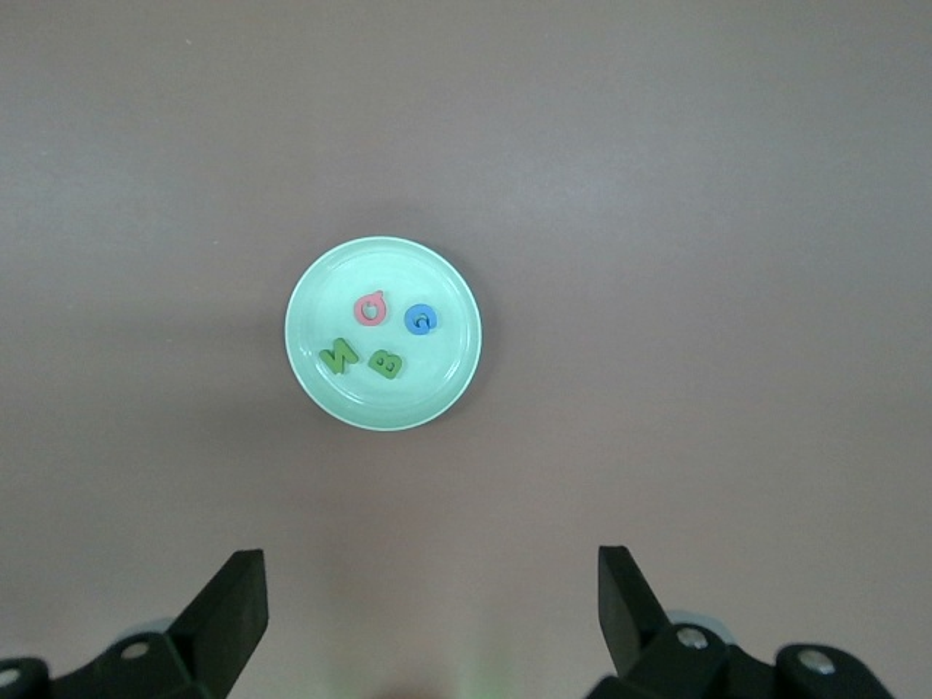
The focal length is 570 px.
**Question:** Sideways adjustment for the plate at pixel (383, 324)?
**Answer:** left 7.4cm

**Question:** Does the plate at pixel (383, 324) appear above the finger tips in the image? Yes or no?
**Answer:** yes

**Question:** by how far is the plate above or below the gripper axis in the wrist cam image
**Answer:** up 3.9cm

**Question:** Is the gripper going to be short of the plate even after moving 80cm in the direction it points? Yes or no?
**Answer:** no

